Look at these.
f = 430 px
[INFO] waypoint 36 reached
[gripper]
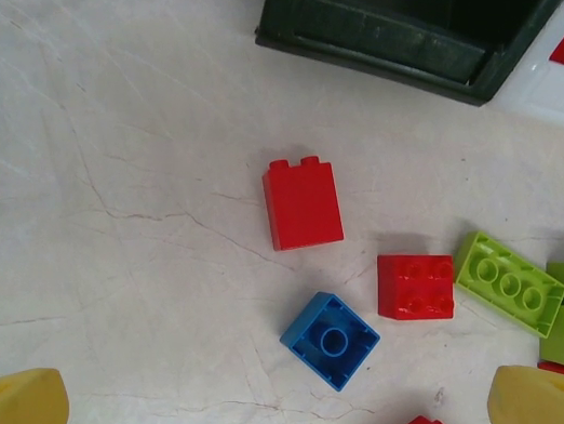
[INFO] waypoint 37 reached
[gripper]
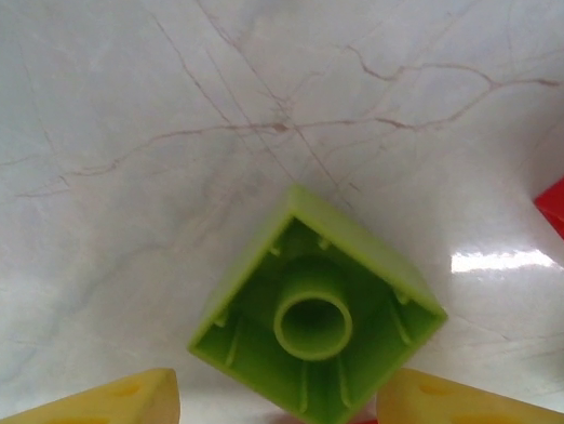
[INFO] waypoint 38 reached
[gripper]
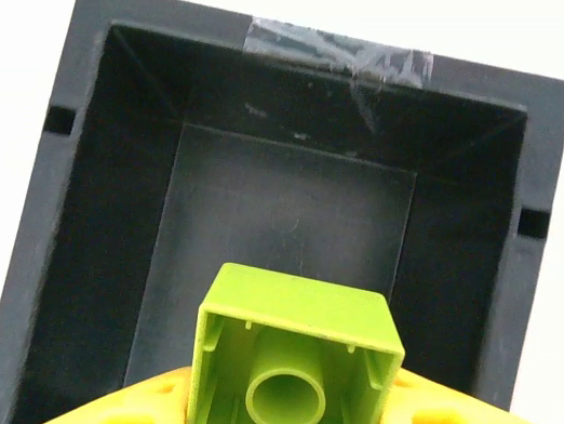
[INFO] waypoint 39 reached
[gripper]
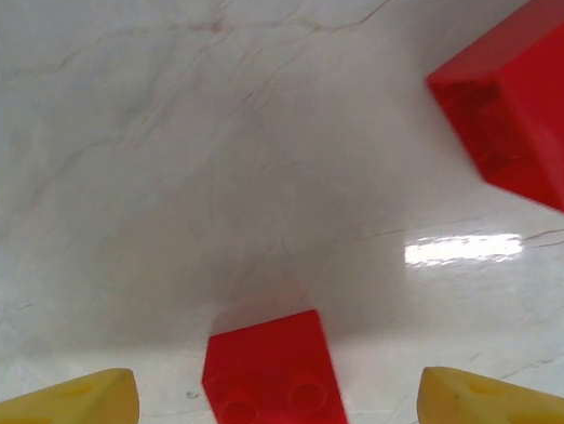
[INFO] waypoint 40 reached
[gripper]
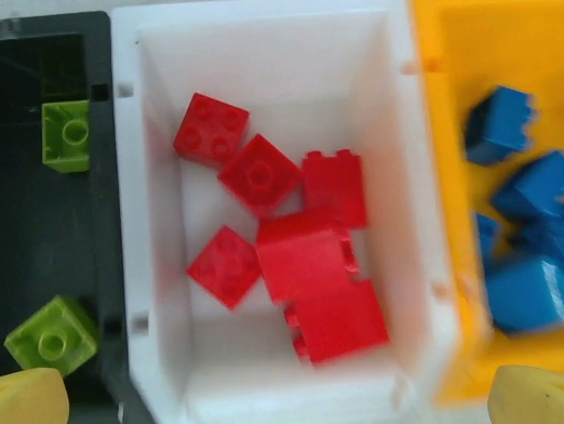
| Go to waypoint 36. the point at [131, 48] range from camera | 205 mm |
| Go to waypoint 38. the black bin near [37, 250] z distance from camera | 96 mm |
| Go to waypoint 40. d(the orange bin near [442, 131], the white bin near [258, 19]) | 86 mm |
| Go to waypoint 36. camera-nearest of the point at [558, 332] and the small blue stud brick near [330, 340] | the small blue stud brick near [330, 340] |
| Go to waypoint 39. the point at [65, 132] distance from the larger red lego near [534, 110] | 99 mm |
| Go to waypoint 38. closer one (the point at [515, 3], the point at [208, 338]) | the point at [208, 338] |
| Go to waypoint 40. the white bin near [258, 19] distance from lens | 173 mm |
